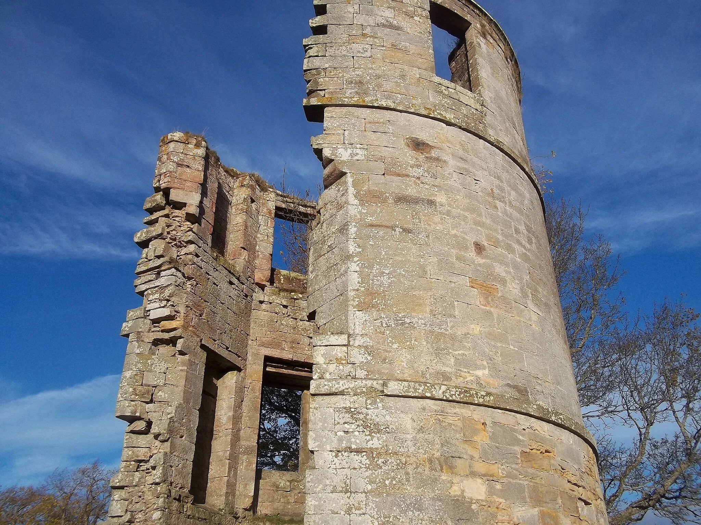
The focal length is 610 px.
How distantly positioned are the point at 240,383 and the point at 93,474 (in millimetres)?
14792

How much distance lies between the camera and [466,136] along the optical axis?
243 inches

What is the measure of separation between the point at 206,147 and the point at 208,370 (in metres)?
3.09

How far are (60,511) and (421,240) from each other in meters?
16.6

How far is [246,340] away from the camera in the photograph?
28.5 feet

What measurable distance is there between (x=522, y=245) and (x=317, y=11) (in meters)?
3.35

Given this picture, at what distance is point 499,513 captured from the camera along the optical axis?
14.4 ft

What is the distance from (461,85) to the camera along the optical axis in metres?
7.57

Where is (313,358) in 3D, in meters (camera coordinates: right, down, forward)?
(-0.28, 0.74, 4.71)

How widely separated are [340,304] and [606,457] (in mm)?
9061

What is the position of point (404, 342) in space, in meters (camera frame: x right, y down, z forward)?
(0.42, 0.62, 4.73)

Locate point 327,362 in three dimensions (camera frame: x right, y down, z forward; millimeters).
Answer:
(-177, 759, 4617)

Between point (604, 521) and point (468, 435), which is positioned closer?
point (468, 435)

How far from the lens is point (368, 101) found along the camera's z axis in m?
5.84

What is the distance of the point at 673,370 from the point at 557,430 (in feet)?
28.3

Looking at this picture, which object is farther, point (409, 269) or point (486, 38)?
point (486, 38)

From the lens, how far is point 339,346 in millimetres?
4668

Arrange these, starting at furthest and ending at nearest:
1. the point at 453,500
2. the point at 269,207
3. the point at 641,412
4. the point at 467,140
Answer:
1. the point at 641,412
2. the point at 269,207
3. the point at 467,140
4. the point at 453,500

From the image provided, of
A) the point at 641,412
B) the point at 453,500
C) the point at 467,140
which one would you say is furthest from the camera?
the point at 641,412

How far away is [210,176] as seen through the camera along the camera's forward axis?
8.66m

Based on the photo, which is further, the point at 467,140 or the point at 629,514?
the point at 629,514

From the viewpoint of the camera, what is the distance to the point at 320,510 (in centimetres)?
410

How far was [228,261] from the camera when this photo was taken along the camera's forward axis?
28.5 feet
